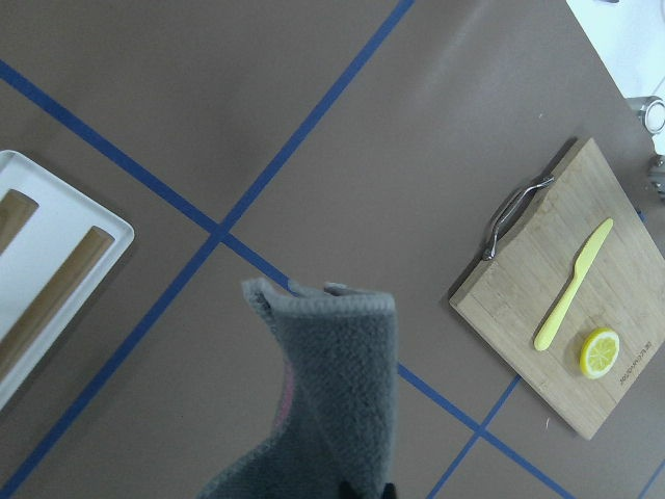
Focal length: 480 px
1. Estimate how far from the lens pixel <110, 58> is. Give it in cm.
34.7
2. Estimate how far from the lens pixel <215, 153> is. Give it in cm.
39.0
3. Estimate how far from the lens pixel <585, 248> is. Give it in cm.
55.4
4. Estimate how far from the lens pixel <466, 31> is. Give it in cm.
45.3
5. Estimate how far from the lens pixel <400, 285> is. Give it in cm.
48.8
